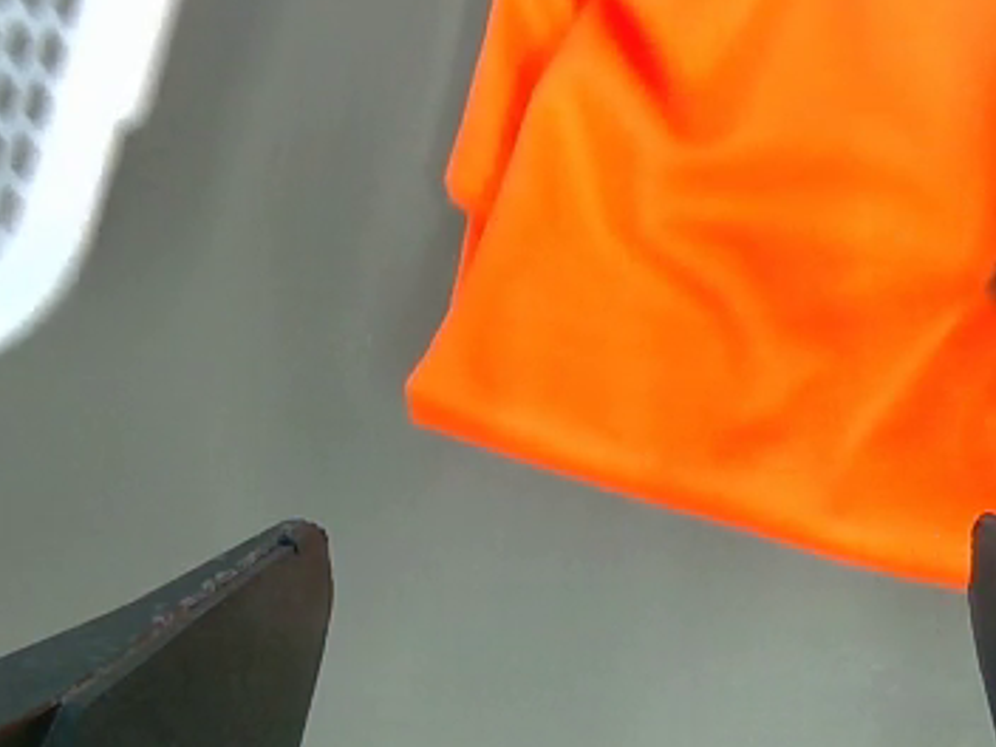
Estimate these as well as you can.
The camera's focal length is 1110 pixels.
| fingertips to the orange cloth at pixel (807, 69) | 0.211 metres |
